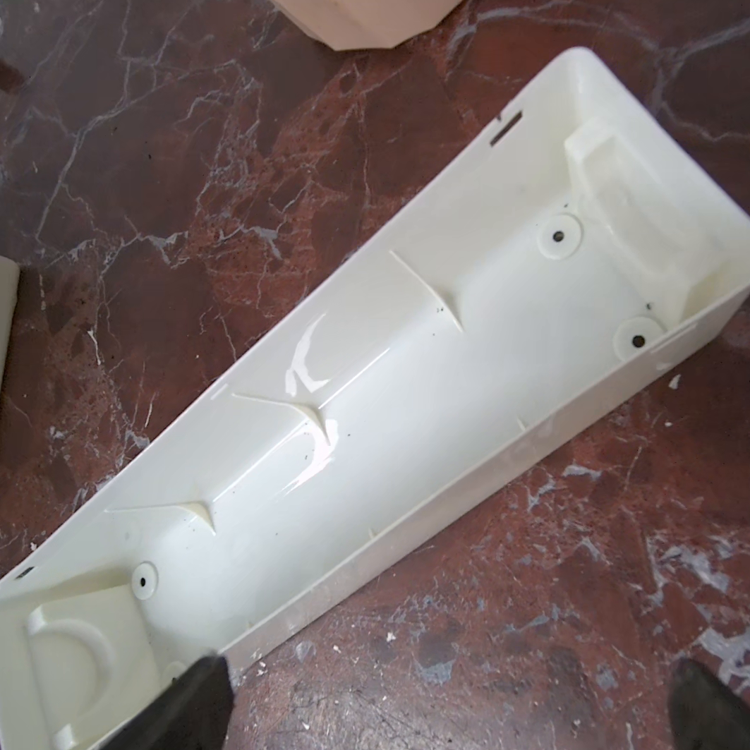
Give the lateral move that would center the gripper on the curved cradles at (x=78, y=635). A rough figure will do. Lining my fingers up with the curved cradles at (x=78, y=635) takes a sideways move of 191 mm to the left.
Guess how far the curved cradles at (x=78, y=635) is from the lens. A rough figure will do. The curved cradles at (x=78, y=635) has a depth from the camera of 247 mm.
